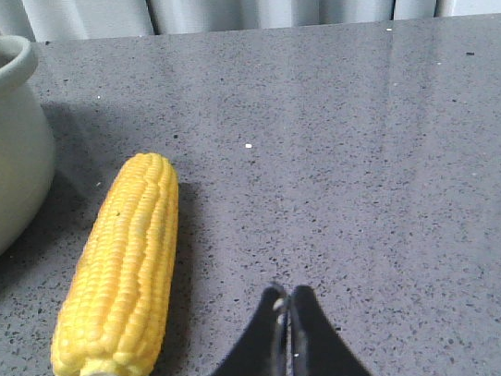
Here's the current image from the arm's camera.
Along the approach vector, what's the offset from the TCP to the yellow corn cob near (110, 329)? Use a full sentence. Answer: Ignoring sideways offset, the yellow corn cob is ahead of the fingertips along the gripper's axis by 2.7 in.
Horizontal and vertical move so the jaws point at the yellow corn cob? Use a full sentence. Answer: Relative to where the gripper currently aims, the yellow corn cob lies 3.0 in to the left and 2.1 in down.
